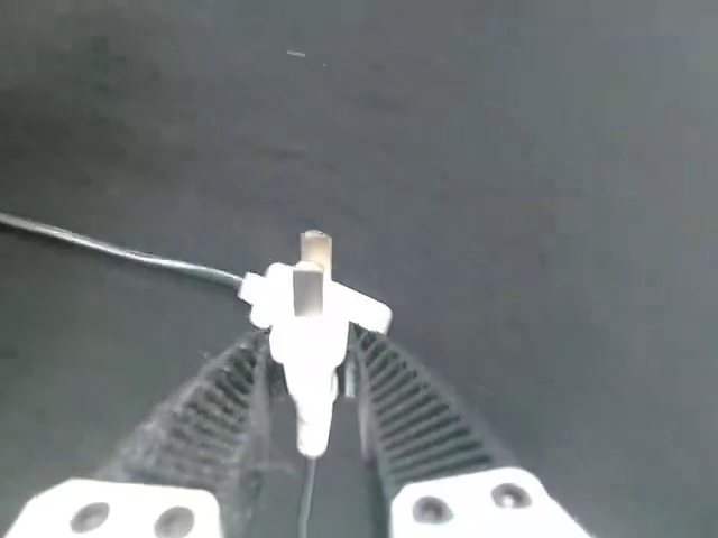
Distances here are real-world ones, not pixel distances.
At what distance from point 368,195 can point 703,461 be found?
244mm

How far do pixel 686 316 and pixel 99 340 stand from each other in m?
0.305

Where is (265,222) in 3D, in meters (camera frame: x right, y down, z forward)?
(-0.038, -0.017, 0.223)

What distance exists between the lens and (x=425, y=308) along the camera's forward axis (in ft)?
0.797

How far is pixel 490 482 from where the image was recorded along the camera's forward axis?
0.077 m

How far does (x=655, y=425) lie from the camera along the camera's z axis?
10.98 inches

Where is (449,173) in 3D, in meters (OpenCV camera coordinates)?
(0.048, -0.044, 0.254)

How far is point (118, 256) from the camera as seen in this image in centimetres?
20.5

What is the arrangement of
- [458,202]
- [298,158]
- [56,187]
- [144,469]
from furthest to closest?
[458,202] → [298,158] → [56,187] → [144,469]

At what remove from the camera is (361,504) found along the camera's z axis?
0.733 feet

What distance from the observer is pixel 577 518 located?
257 mm

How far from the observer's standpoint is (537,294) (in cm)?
26.3

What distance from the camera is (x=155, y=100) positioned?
0.214m

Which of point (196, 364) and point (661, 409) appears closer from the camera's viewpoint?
point (196, 364)

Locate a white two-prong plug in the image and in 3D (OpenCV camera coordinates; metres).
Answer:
(304, 294), at (-0.011, 0.007, 0.114)

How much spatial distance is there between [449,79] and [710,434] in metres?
0.249

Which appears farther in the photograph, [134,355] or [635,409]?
[635,409]

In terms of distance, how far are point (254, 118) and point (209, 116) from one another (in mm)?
19
